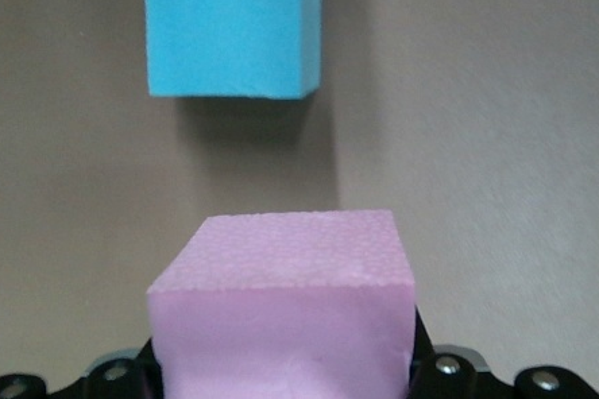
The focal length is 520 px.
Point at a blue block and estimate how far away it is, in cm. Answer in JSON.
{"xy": [234, 7], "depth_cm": 19.5}
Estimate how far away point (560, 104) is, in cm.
24.5
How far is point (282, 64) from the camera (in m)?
0.20
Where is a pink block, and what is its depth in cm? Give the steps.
Position in the image: (281, 313)
Edges: (153, 327), (413, 327)
Size in pixels = 413 − 153 = 260 px
Actual size ≈ 5.5 cm
Depth = focal length × actual size ÷ size in pixels = 520 × 5.5 ÷ 260 = 11.0 cm
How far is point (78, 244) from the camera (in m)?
0.28
